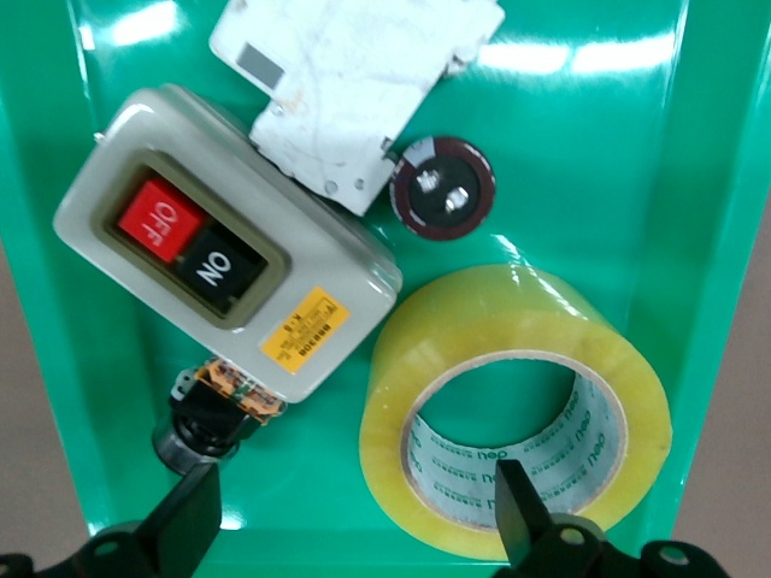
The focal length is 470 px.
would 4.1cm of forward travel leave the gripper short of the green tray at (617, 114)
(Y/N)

N

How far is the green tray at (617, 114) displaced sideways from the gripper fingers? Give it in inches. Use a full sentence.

To be in line with the green tray at (617, 114), the fingertips should slide 4in to the right.

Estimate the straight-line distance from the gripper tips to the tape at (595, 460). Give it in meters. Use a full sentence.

The gap from the gripper tips to the tape at (595, 460) is around 0.09m.

